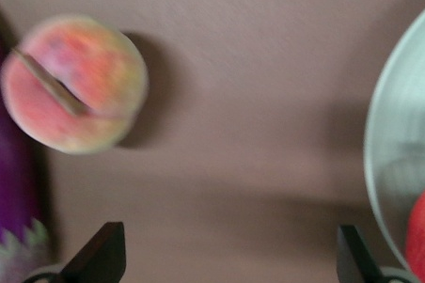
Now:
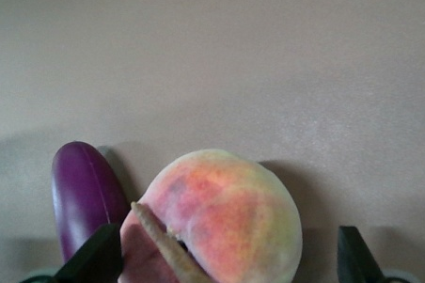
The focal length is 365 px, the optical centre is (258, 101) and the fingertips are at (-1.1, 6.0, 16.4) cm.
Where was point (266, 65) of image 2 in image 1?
out of view
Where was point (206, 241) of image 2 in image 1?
[79, 81]
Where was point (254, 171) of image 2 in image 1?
[115, 38]
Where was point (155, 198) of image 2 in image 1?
[36, 50]
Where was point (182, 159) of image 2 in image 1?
[58, 23]
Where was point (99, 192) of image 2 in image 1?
out of view
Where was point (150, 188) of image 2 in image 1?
[31, 41]
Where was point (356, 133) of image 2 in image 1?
[194, 16]
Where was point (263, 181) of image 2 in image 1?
[121, 45]
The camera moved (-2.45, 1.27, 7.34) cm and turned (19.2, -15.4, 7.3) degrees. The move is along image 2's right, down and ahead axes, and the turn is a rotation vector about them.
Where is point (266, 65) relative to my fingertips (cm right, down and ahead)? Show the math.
Match in image 1: out of view, so can't triangulate
Depth by eye ≈ 20.6 cm
Right of the camera = (x − centre x) × depth / focal length = (266 − 258) × 20.6 / 365 = 0.5 cm
Down from the camera = (y − centre y) × depth / focal length = (65 − 101) × 20.6 / 365 = -2.0 cm
From the fingertips = (right, down, depth) − fingertips = (0.5, -2.0, 20.6) − (-1.1, 6.0, 16.4) = (1.6, -8.0, 4.2) cm
Between the fingers? no
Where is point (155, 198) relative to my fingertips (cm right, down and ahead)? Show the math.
Match in image 1: (36, 50)
Lens distortion: too large to triangulate
Depth by eye ≈ 15.0 cm
Right of the camera = (x − centre x) × depth / focal length = (155 − 258) × 15.0 / 365 = -4.2 cm
Down from the camera = (y − centre y) × depth / focal length = (198 − 101) × 15.0 / 365 = 4.0 cm
From the fingertips = (right, down, depth) − fingertips = (-4.2, 4.0, 15.0) − (-1.1, 6.0, 16.4) = (-3.1, -2.0, -1.4) cm
Between the fingers? no
